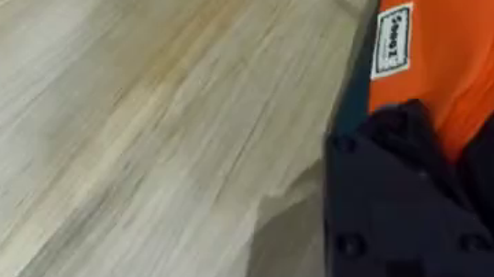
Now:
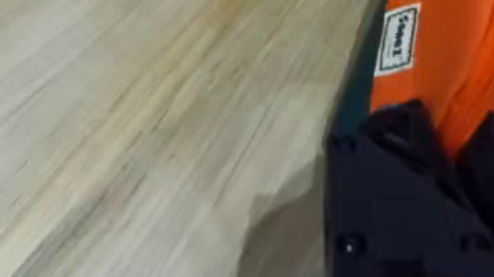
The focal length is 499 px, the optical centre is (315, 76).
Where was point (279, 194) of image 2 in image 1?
[279, 187]
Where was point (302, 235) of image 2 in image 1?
[303, 227]
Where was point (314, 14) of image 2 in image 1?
[311, 9]
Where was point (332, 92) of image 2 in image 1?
[330, 85]
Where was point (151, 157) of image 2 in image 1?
[153, 154]
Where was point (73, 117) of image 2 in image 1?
[75, 118]
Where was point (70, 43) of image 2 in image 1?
[70, 46]
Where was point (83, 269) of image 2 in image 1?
[88, 266]
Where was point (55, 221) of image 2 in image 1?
[60, 220]
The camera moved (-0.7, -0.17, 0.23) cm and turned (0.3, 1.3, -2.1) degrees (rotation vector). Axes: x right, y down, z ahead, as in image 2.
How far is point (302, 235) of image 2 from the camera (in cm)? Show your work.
In image 1: (303, 227)
Lens distortion: small
With the camera's turn undone = (303, 227) rotated by (-0.3, -1.3, 2.1) degrees = (286, 229)
Parallax in x = 286 - 302 = -16 px
Pixels from centre = 286 - 315 = -29 px
Depth = (focal length × move right - pixels from centre × move ahead) / parallax = (499 × (-0.7) - (-29) × 0.23) / (-16) = (-349.3 - (-6.67)) / (-16) = -342.63 / (-16) = 21.4 cm
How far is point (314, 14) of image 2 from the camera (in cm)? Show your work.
In image 1: (311, 9)
Lens distortion: small
With the camera's turn undone = (311, 9) rotated by (-0.3, -1.3, 2.1) degrees = (302, 11)
Parallax in x = 302 - 314 = -12 px
Pixels from centre = 302 - 315 = -13 px
Depth = (focal length × move right - pixels from centre × move ahead) / parallax = (499 × (-0.7) - (-13) × 0.23) / (-12) = (-349.3 - (-2.99)) / (-12) = -346.31 / (-12) = 28.9 cm
